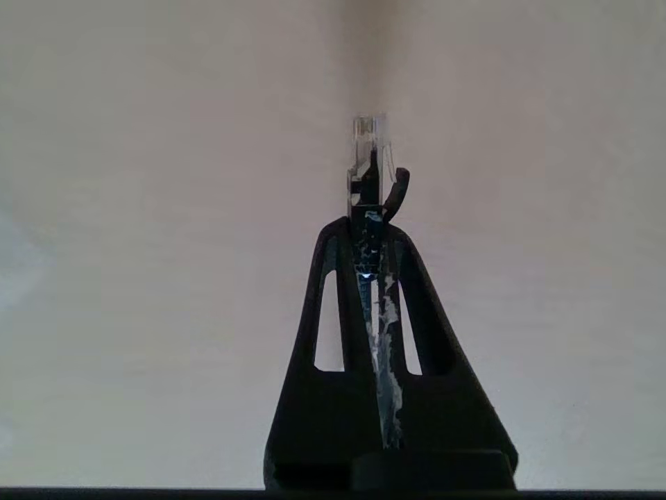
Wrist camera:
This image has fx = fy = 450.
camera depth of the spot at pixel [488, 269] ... 0.163 metres
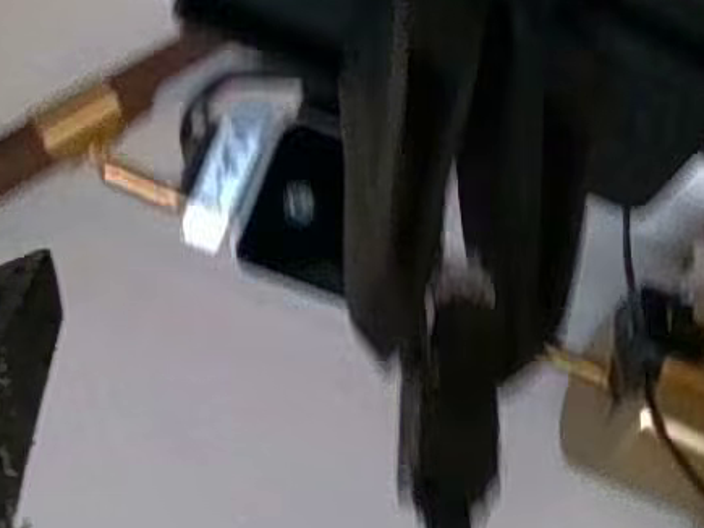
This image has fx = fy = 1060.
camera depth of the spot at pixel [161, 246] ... 0.680 metres
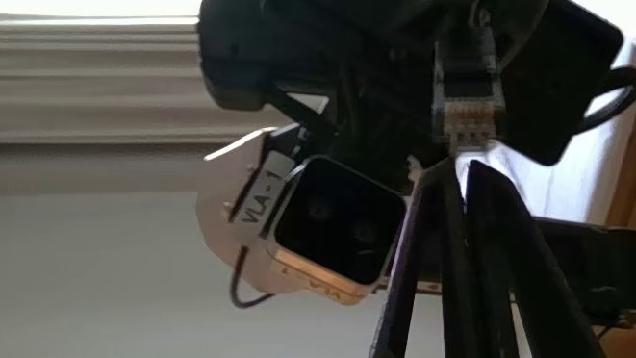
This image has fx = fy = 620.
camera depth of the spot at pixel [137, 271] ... 2.361 metres
